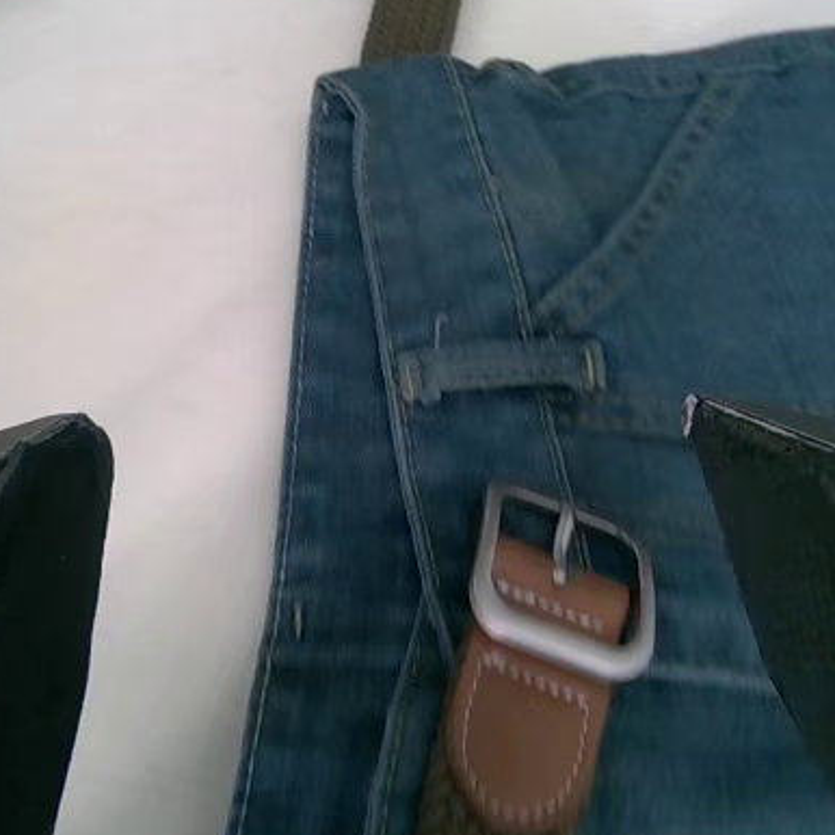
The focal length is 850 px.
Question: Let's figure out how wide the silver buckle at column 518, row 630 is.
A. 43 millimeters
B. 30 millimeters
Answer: B. 30 millimeters

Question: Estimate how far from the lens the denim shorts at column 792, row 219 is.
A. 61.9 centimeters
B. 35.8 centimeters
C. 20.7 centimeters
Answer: C. 20.7 centimeters

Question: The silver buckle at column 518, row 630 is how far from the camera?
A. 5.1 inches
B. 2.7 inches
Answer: A. 5.1 inches

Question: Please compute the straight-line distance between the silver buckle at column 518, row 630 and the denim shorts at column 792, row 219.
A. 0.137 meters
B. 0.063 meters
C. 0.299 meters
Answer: A. 0.137 meters

